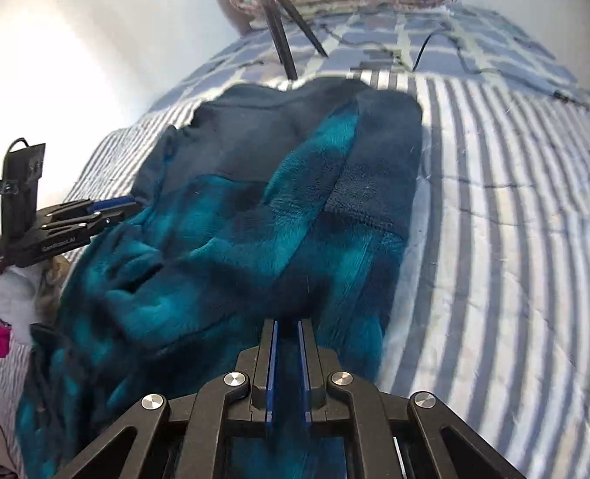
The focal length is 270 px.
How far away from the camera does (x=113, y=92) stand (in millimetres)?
491

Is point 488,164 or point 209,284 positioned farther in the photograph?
point 488,164

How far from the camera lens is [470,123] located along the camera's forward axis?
205mm

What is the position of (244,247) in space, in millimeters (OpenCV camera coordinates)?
(-26, 4, 138)

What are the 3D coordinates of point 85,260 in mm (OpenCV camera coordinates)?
(-195, 16, 194)

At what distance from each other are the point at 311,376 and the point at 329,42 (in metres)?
0.593

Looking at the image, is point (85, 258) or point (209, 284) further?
point (85, 258)

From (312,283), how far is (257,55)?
609 millimetres

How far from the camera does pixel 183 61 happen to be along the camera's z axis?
657 millimetres

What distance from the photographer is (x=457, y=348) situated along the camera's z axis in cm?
11.8

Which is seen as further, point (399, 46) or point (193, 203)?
point (399, 46)

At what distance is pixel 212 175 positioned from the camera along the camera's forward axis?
213 mm

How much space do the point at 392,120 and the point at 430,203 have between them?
0.212ft

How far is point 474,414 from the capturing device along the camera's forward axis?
3.72 inches

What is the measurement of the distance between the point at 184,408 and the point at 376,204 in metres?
0.124

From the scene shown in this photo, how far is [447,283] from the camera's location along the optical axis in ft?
0.458

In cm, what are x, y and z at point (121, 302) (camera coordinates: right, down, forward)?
(-11.8, 4.1, 15.2)

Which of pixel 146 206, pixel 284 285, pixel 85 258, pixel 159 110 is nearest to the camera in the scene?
pixel 284 285

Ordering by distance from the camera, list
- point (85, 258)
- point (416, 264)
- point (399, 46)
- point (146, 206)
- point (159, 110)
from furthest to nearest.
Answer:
point (159, 110) → point (399, 46) → point (146, 206) → point (85, 258) → point (416, 264)

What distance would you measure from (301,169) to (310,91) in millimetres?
150

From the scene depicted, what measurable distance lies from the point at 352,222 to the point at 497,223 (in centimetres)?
11.3

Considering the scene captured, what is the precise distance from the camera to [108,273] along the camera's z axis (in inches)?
6.89

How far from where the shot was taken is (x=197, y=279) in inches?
5.73
